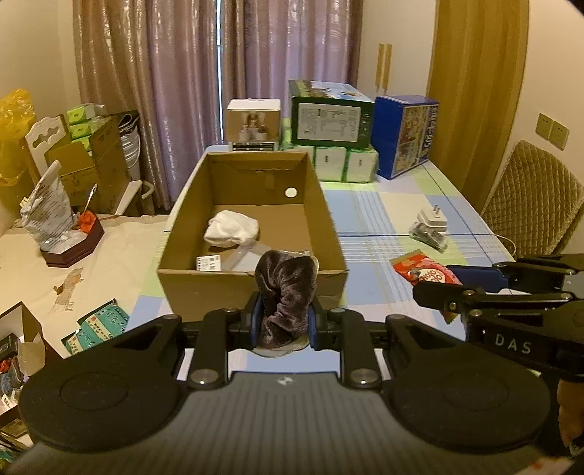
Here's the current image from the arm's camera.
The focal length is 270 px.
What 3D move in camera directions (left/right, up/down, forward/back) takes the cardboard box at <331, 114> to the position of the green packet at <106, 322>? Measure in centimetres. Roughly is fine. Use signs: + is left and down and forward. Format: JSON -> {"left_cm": 60, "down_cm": 53, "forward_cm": -1}
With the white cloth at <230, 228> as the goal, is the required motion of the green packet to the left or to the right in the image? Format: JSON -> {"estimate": "right"}
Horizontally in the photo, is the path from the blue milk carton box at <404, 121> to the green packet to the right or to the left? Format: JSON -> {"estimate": "left"}
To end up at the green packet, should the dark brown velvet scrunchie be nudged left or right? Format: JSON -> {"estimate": "left"}
